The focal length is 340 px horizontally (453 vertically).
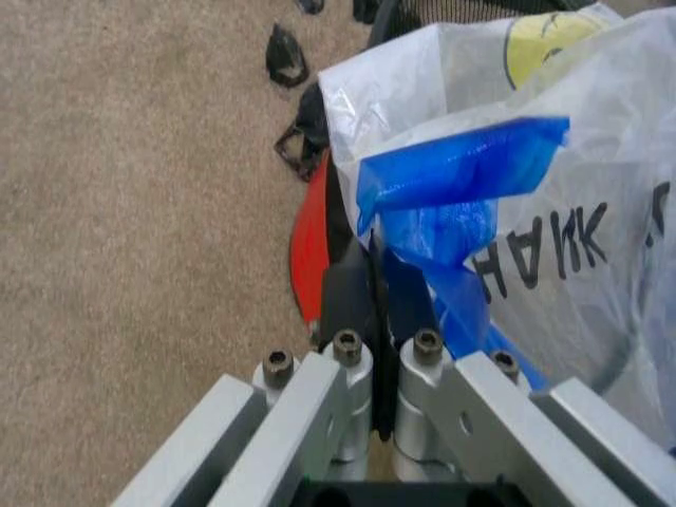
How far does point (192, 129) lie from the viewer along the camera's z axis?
403 mm

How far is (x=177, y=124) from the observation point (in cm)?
39.8

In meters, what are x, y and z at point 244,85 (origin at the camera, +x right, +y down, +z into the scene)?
(-0.115, -0.164, 0.434)

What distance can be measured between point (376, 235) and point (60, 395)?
346 mm

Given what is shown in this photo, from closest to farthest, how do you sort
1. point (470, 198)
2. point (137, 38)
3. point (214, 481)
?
point (214, 481)
point (470, 198)
point (137, 38)

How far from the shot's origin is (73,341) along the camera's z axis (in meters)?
0.326

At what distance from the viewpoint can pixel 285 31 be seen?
0.463m

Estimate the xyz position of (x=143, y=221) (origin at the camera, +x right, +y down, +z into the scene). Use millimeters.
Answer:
(-207, -29, 367)

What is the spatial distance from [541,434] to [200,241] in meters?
0.375

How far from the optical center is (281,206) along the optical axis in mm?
426

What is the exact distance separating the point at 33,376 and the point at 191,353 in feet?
0.442

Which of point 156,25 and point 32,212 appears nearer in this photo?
point 32,212

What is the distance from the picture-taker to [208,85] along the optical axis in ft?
1.369

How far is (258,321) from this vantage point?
0.390 m

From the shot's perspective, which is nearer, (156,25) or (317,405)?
(317,405)

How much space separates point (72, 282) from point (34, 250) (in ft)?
0.134

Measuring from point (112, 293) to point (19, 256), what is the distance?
84mm

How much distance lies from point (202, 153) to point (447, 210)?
35.0cm

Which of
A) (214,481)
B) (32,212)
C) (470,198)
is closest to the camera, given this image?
(214,481)

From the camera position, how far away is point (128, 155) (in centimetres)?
37.3

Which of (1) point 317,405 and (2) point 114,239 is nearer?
(1) point 317,405

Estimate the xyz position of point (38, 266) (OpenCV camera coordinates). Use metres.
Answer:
(-0.287, 0.007, 0.328)

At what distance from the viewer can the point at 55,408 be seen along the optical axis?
1.025 ft
